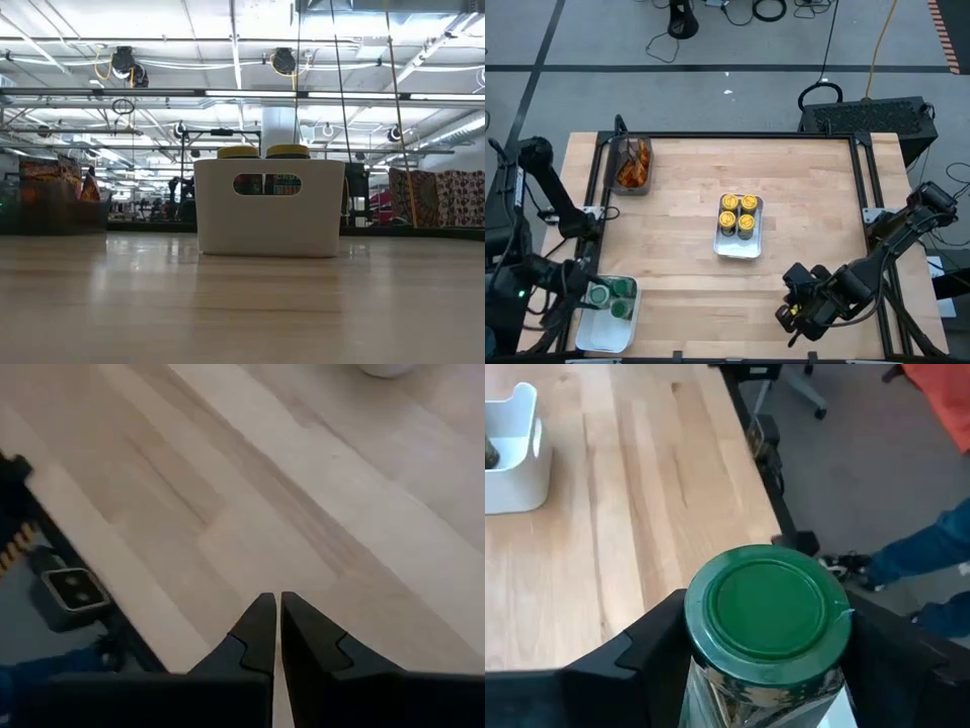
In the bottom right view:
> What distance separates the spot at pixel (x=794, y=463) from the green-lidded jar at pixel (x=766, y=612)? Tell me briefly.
Approximately 1.606 meters.
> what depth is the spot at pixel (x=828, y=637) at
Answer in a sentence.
The depth is 0.083 meters.
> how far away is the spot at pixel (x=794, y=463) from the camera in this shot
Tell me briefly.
About 1.605 meters from the camera.
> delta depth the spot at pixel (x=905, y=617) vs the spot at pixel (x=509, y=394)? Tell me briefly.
0.793 meters, approximately.
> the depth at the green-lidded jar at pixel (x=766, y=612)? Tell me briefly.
0.088 meters from the camera.
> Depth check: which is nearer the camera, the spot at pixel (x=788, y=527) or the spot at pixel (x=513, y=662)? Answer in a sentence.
The spot at pixel (x=513, y=662) is closer to the camera.
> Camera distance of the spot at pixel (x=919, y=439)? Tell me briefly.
Somewhere near 1.810 meters.
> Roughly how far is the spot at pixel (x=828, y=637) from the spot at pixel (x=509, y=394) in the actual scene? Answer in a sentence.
The distance is about 0.594 meters.
